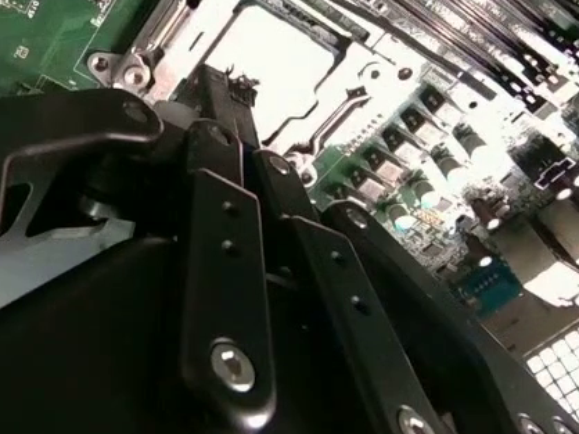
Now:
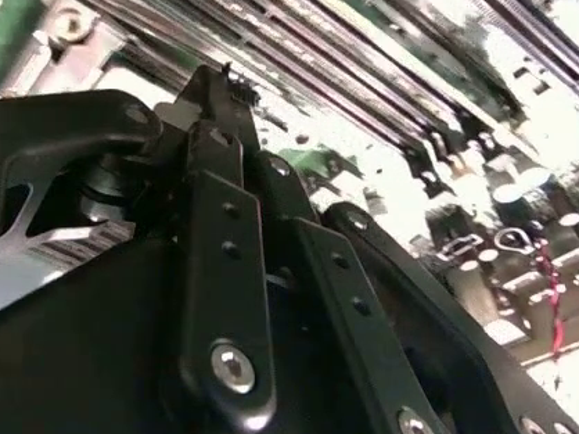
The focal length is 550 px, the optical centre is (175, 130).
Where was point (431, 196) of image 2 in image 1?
[534, 109]
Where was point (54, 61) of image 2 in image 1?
[191, 7]
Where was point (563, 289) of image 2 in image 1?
out of view
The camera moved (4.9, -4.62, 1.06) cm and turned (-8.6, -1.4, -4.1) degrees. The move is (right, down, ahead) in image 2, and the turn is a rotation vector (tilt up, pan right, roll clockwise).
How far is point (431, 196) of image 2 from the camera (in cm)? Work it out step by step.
Same point in image 1: (534, 109)
Lens distortion: small
With the camera's turn undone = (534, 109) rotated by (8.6, 1.4, 4.1) degrees = (562, 52)
Disparity in y = 52 − 196 = -144 px
Pixels from centre = 52 − 130 = -78 px
Depth = (focal length × move down − pixels from centre × move ahead) ÷ disparity = (550 × (-4.62) − (-78) × 1.06) ÷ (-144) = (-2541 − (-82.68)) ÷ (-144) = -2458.32 ÷ (-144) = 17.1 cm
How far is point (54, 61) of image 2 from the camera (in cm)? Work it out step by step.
Same point in image 1: (191, 7)
Lens distortion: small
With the camera's turn undone = (191, 7) rotated by (8.6, 1.4, 4.1) degrees = (218, -81)
Disparity in x = 218 − 54 = 164 px
Pixels from centre = 218 − 175 = 43 px
Depth = (focal length × move right − pixels from centre × move ahead) ÷ disparity = (550 × 4.9 − 43 × 1.06) ÷ 164 = (2695 − 45.58) ÷ 164 = 2649.42 ÷ 164 = 16.2 cm
